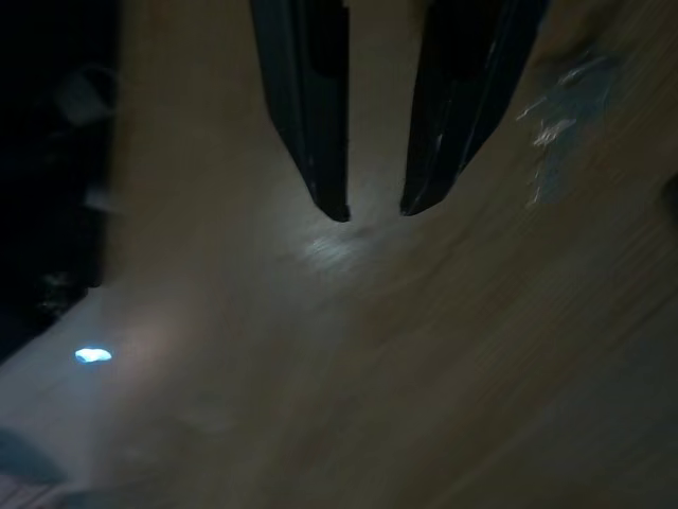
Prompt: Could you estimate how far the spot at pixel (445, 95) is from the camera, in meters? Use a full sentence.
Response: In camera coordinates, the spot at pixel (445, 95) has a depth of 0.070 m.

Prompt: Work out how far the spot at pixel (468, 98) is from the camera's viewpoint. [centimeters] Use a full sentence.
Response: In camera coordinates, the spot at pixel (468, 98) has a depth of 6.9 cm.

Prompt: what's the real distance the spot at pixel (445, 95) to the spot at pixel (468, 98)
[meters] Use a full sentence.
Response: A string stretched from the spot at pixel (445, 95) to the spot at pixel (468, 98) would measure 0.004 m.

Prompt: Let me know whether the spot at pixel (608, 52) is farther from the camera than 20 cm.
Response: no

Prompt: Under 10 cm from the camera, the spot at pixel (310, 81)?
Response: yes

